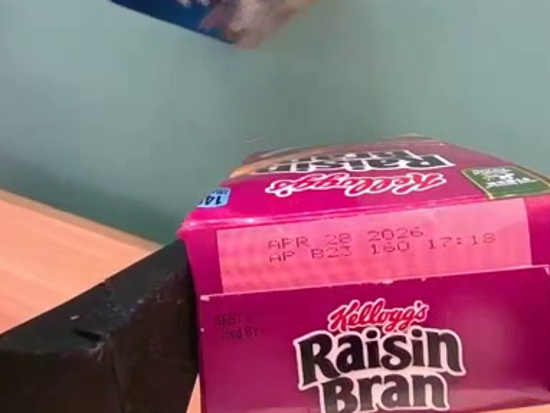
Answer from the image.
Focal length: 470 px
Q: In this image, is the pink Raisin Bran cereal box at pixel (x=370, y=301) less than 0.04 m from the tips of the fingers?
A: Yes
